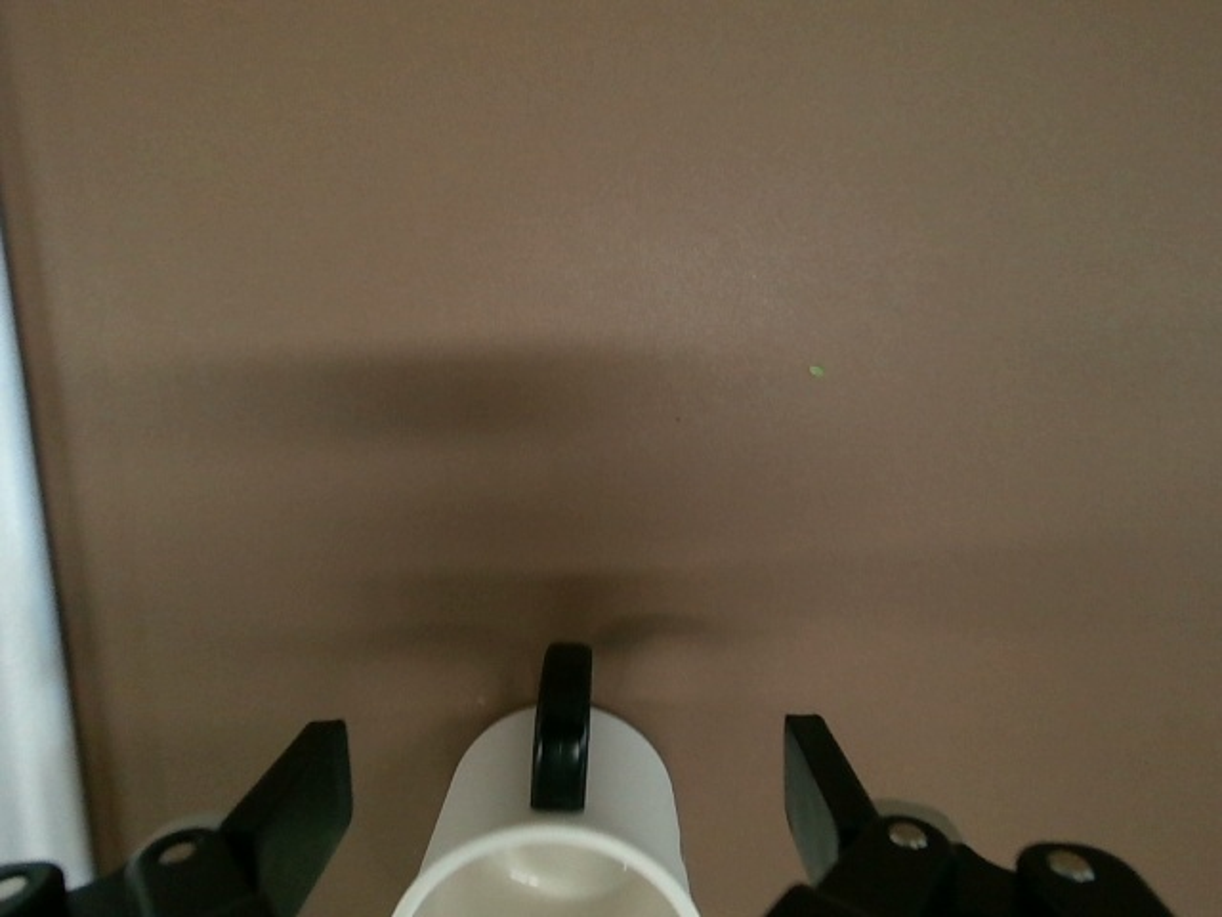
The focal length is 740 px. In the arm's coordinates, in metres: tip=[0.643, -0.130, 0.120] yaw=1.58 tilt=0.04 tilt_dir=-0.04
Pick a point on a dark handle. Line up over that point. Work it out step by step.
Dark handle: at (562, 715)
Where the gripper would land: (584, 572)
Error right in the image ≈ -0.005 m
Error up in the image ≈ -0.028 m
Image right, in the arm's axes = (cos(yaw), sin(yaw)) = (cos(1.58), sin(1.58)) = (-0.009, 1.000)
Image up, in the arm's axes = (-sin(yaw), cos(yaw)) = (-1.000, -0.009)
Move = error right × image right + error up × image up = -0.005 × (-0.009, 1.000) + (-0.028) × (-1.000, -0.009) = (0.028, -0.005) m
New position = tip + move = (0.643, -0.130) + (0.028, -0.005) = (0.671, -0.135) m
Distance to move = √(0.028² + (-0.005)²) = 0.028 m
Lined up already (within 0.02 m)? 0.028 ≥ 0.02, so no
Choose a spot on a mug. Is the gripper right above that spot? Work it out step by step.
Mug: at (558, 822)
Where the gripper would land: (584, 572)
Error right in the image ≈ -0.005 m
Error up in the image ≈ -0.052 m
Image right, in the arm's axes = (cos(yaw), sin(yaw)) = (cos(1.58), sin(1.58)) = (-0.009, 1.000)
Image up, in the arm's axes = (-sin(yaw), cos(yaw)) = (-1.000, -0.009)
Move = error right × image right + error up × image up = -0.005 × (-0.009, 1.000) + (-0.052) × (-1.000, -0.009) = (0.052, -0.005) m
New position = tip + move = (0.643, -0.130) + (0.052, -0.005) = (0.695, -0.135) m
Distance to move = √(0.052² + (-0.005)²) = 0.052 m
Lined up (within 0.02 m)? 0.052 ≥ 0.02, so no
